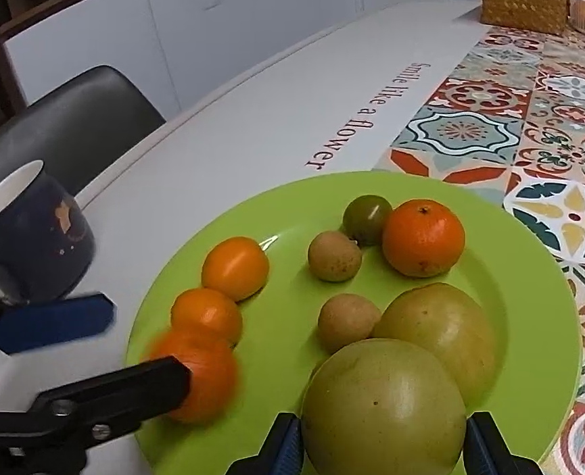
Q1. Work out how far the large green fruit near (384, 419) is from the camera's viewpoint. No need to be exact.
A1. The depth of the large green fruit near (384, 419) is 9 cm.

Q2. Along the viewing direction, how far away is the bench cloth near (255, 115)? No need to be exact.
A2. The camera sees the bench cloth near (255, 115) at a depth of 44 cm.

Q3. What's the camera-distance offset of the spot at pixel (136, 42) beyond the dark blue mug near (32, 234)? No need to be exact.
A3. Seen from the camera, the spot at pixel (136, 42) lies further off than the dark blue mug near (32, 234) by about 67 cm.

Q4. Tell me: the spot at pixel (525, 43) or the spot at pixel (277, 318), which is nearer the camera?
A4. In the depth comparison of the spot at pixel (525, 43) and the spot at pixel (277, 318), the closer one is the spot at pixel (277, 318).

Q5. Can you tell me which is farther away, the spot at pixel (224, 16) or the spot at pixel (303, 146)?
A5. Checking the spot at pixel (224, 16) against the spot at pixel (303, 146), the farther from the camera turns out to be the spot at pixel (224, 16).

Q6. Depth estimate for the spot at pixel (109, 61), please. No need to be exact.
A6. From where the picture was taken, the spot at pixel (109, 61) is about 87 cm away.

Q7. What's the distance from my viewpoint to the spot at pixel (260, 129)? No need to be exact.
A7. Relative to the camera, the spot at pixel (260, 129) sits at a depth of 40 cm.

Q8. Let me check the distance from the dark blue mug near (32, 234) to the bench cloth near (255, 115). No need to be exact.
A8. The direct distance between the dark blue mug near (32, 234) and the bench cloth near (255, 115) works out to 26 cm.

